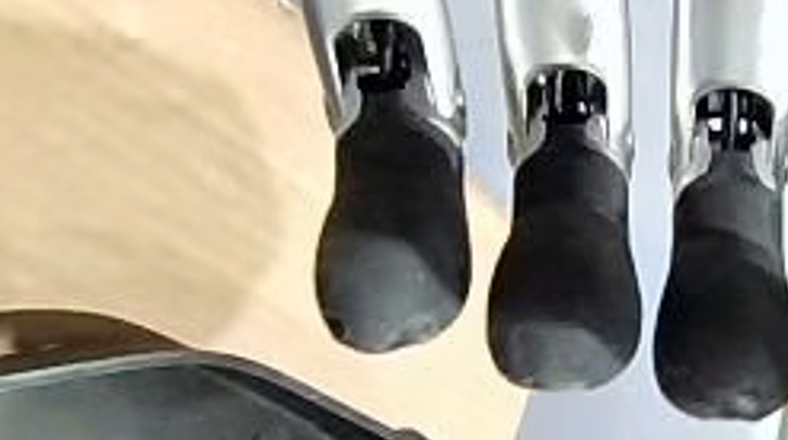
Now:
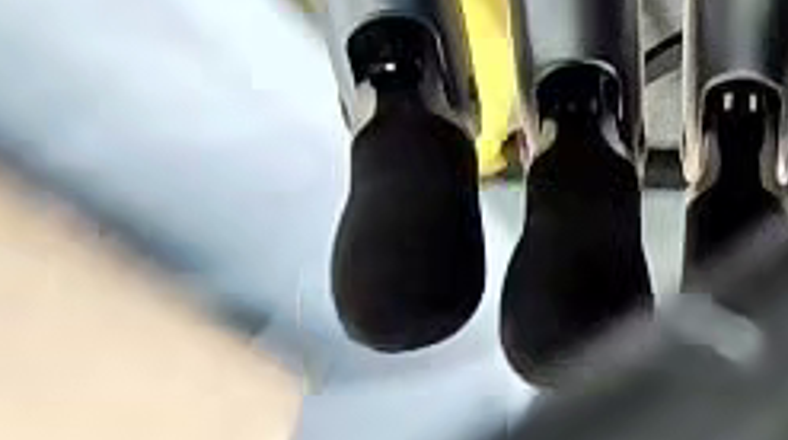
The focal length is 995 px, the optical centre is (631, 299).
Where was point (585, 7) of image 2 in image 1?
moved
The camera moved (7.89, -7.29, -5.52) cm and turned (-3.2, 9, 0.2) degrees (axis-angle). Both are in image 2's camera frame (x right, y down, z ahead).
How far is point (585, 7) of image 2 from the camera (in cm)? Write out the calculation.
Same point in image 1: it moved, so can't triangulate
Depth by eye ≈ 14.4 cm
